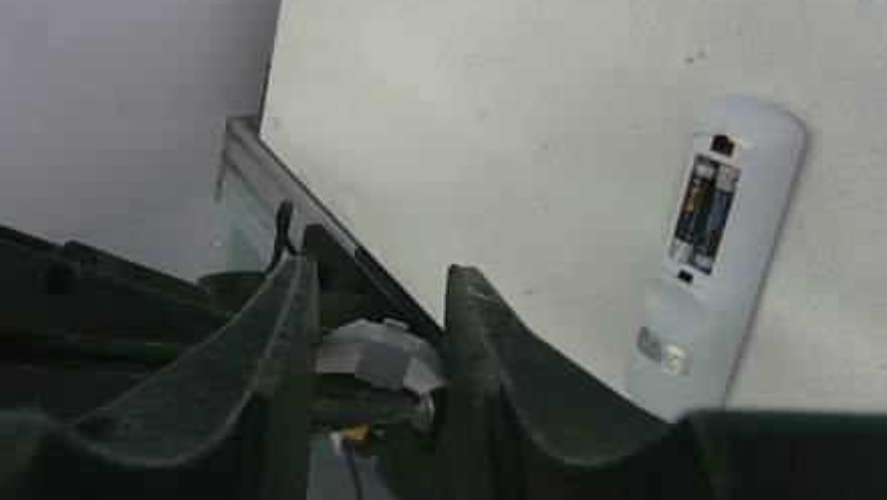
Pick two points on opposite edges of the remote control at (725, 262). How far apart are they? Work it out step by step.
Real size ≈ 4.1 cm
Opposite edges: (663, 243), (765, 275)
Size in pixels = √((765 - 663)² + (275 - 243)²) = 107 px
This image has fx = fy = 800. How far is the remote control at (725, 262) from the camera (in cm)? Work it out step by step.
Depth = focal length · real size / size in pixels = 800 · 4.1 / 107 = 30.7 cm
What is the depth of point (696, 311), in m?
0.321
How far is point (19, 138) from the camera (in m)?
0.678
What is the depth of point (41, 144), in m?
0.690
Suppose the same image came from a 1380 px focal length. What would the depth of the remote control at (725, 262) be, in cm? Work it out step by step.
Depth = focal length · real size / size in pixels = 1380 · 4.1 / 107 = 52.9 cm
